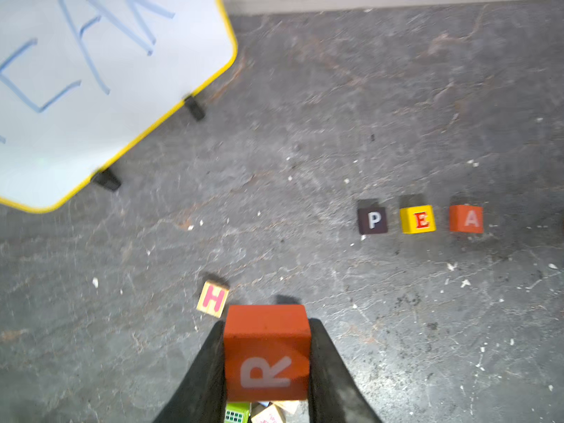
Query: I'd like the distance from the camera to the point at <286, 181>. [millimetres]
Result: 301 millimetres.
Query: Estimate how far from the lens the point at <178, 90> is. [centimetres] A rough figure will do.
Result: 27 centimetres.
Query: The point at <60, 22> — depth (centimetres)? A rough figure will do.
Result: 17 centimetres.
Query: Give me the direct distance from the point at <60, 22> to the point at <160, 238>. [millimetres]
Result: 209 millimetres.
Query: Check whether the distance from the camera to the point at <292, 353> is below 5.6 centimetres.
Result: No.
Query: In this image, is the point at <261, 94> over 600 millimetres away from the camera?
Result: No.
